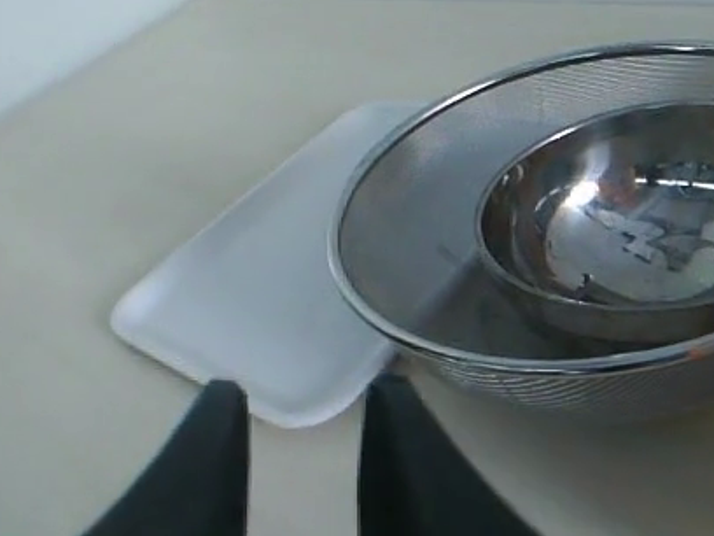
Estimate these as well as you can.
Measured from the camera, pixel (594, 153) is 15.9 inches away.
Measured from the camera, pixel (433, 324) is 16.6 inches away.
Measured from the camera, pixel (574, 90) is 17.2 inches away.
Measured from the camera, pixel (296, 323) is 18.5 inches away.
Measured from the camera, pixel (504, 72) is 17.7 inches away.
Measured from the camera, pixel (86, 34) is 36.5 inches away.
